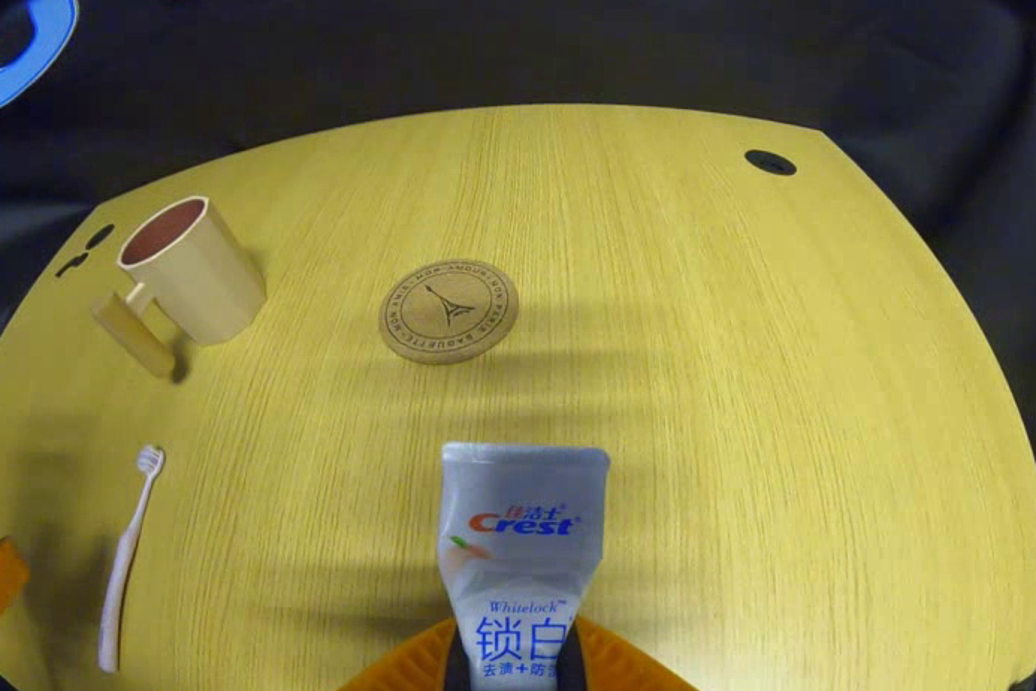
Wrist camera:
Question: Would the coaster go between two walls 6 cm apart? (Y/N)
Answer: N

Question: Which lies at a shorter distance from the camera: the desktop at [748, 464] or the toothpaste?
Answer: The toothpaste, I think.

